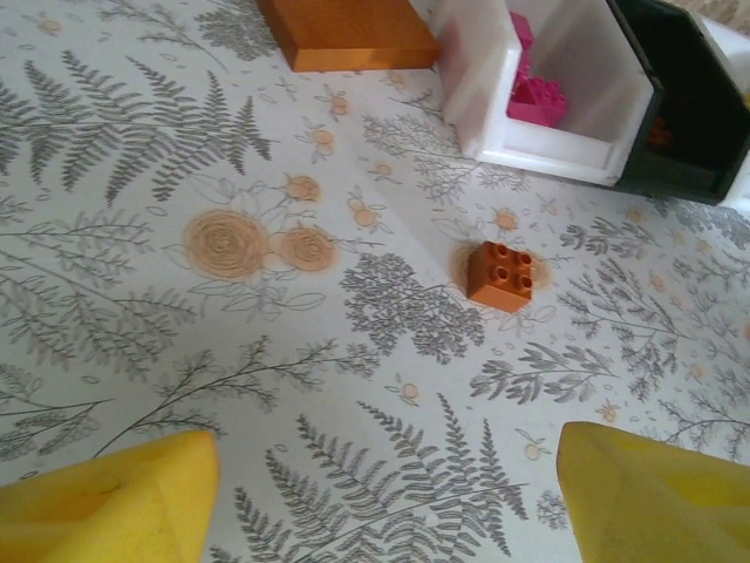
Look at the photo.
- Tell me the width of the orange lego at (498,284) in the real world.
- 3.5 cm
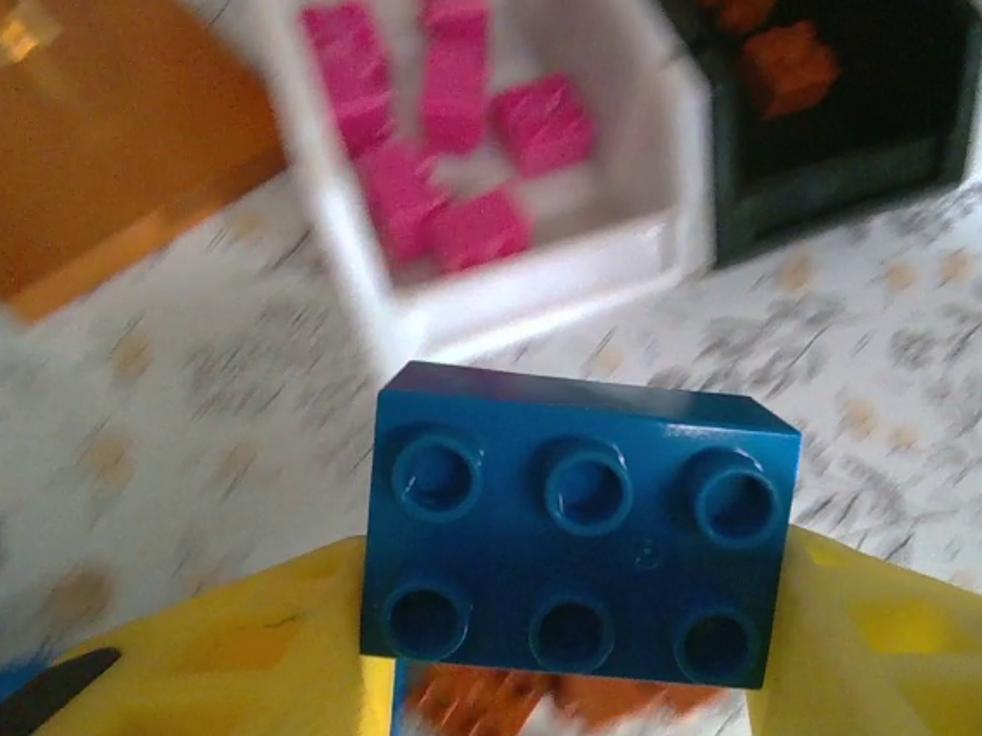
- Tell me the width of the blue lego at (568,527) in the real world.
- 3.4 cm
